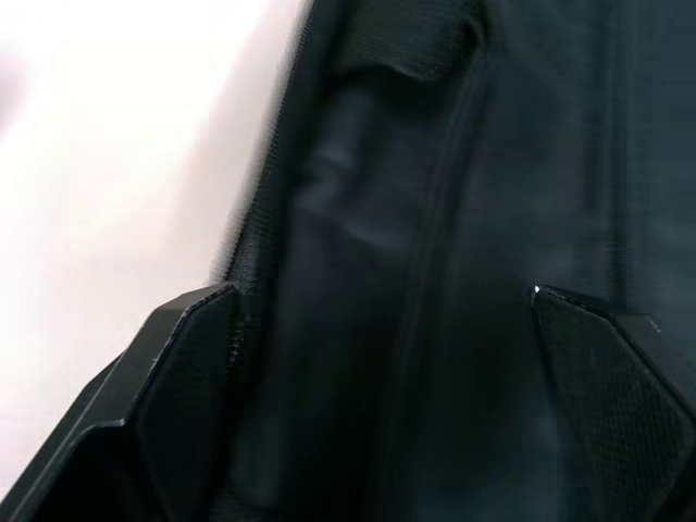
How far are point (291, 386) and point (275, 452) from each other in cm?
1.4

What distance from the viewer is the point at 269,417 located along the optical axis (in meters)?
0.091

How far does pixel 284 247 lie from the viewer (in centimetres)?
10.1

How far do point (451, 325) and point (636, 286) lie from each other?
0.047m

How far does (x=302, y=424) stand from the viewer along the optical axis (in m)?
0.091

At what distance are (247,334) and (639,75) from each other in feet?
0.425

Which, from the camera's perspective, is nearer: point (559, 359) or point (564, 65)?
point (559, 359)

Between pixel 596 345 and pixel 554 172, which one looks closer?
pixel 596 345

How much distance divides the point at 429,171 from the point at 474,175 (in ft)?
0.039

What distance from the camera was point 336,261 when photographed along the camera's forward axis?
0.103 m

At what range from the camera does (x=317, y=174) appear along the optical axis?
108 mm

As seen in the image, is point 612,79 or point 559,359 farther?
point 612,79

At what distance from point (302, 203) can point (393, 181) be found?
2.4 centimetres

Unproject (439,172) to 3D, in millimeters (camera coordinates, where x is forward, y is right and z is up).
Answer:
(111, 24, 23)

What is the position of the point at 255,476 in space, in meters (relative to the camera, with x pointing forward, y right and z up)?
(0.086, -0.019, -0.044)

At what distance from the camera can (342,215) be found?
0.349 feet

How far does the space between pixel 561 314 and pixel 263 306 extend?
0.063 m

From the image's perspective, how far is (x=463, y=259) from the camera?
10.4 centimetres

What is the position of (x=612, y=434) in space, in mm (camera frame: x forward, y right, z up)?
(70, 44, -29)

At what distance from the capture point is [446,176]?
0.111 metres

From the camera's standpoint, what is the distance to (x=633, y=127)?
11.6 centimetres
